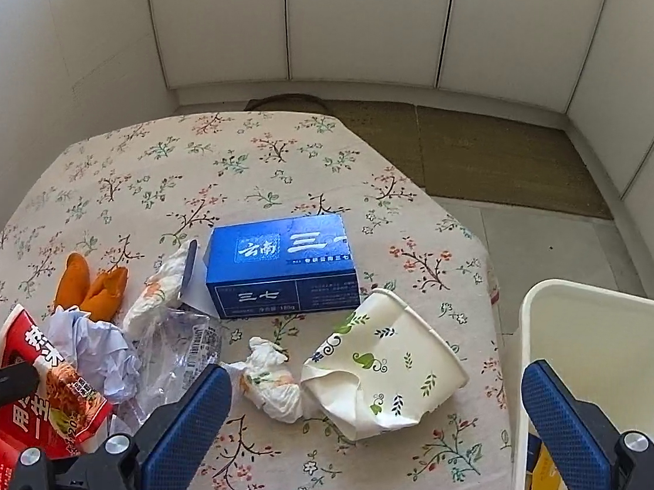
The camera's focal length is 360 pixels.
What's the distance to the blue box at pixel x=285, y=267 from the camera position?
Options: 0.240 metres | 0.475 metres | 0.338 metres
0.240 metres
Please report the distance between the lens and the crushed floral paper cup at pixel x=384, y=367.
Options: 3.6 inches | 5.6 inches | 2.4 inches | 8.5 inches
8.5 inches
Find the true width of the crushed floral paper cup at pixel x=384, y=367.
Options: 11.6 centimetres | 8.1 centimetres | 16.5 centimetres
8.1 centimetres
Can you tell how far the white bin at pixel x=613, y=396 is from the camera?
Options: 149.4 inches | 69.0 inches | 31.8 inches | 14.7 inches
14.7 inches
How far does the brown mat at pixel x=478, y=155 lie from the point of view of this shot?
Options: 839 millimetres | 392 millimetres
839 millimetres
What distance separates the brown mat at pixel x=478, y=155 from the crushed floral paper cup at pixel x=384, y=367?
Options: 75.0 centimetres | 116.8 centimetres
75.0 centimetres
